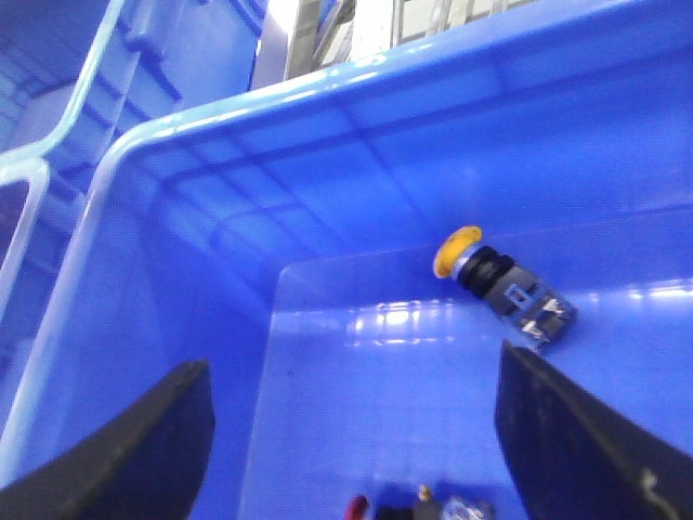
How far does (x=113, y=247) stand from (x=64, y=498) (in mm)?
233

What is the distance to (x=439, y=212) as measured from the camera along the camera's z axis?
32.0 cm

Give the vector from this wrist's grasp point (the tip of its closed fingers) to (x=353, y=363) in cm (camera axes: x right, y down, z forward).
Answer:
(0.4, 4.4, 23.5)

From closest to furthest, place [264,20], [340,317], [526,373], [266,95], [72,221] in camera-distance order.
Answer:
[526,373]
[266,95]
[72,221]
[340,317]
[264,20]

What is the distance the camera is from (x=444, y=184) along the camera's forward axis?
0.293 metres

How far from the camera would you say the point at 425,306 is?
1.136 ft

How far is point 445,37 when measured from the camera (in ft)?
0.710

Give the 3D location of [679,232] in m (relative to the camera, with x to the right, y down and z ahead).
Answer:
(0.184, -0.008, 0.294)

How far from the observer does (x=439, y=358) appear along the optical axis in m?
0.328

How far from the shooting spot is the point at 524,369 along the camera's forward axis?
10.0cm

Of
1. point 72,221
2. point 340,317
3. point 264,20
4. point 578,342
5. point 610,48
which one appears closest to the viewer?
point 610,48

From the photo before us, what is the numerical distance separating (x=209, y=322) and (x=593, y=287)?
0.230m

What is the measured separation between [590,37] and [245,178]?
0.605ft

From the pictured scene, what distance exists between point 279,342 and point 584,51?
0.267 metres

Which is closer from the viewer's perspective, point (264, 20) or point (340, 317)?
point (340, 317)

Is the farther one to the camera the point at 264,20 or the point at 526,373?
the point at 264,20

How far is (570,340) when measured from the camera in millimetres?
298

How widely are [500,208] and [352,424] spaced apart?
0.160 meters

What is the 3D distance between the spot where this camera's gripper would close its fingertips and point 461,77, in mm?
154

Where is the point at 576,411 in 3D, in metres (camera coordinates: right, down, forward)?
(0.037, 0.026, 0.086)

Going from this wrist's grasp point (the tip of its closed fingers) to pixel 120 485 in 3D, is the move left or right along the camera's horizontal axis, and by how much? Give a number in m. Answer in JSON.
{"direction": "left", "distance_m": 0.034}

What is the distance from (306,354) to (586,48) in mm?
253

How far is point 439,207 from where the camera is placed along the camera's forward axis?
0.315 meters

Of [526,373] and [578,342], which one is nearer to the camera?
[526,373]

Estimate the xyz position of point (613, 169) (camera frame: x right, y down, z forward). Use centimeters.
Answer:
(13.5, -3.9, 26.9)

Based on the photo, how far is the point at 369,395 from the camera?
0.337m

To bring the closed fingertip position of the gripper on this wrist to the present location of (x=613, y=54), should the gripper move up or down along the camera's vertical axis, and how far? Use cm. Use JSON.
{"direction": "up", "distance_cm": 10.5}
